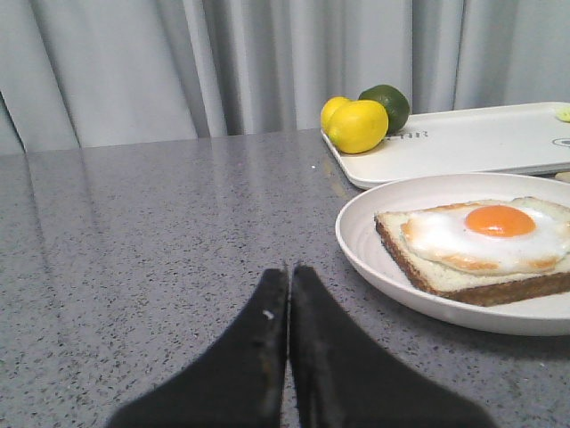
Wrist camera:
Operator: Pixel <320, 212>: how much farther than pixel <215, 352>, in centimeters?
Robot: 31.6 cm farther.
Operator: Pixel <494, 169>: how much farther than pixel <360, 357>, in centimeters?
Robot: 35.2 cm farther.
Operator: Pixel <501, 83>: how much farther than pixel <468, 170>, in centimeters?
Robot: 28.2 cm farther.
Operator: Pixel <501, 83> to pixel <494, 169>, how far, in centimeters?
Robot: Estimated: 39.4 cm.
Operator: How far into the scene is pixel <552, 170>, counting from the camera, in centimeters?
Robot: I'd estimate 42.6 cm.
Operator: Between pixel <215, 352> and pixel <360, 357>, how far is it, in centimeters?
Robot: It's about 2.5 cm.
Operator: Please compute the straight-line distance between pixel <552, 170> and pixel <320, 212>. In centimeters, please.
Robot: The distance is about 23.3 cm.
